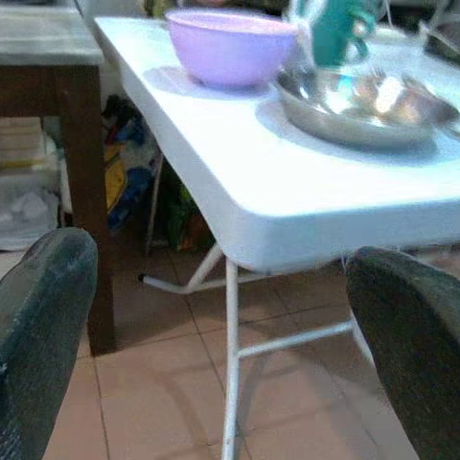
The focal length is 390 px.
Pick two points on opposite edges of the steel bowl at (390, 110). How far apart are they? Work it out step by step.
Physical size ≈ 14.6 cm
Opposite edges: (282, 104), (459, 115)
Size in the image = √((459 - 282)² + (115 - 104)²) = 177 px
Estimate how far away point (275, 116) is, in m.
0.364
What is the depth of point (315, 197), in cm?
24.8
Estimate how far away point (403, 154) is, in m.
0.317
